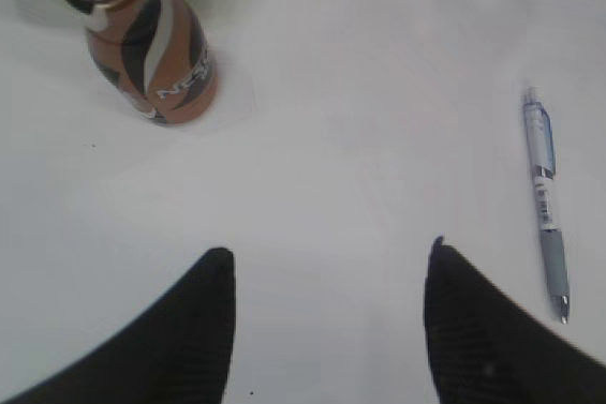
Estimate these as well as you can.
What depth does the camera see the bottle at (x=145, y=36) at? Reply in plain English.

About 9.4 inches from the camera.

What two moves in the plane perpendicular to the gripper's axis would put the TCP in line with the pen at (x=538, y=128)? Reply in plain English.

Move 5.5 inches right and 1.6 inches down.

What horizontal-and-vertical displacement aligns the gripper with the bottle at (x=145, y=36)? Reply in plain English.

Adjust 3.2 inches left and 1.3 inches up.

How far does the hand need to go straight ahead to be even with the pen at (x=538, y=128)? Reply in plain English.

Looks like 9.0 inches.

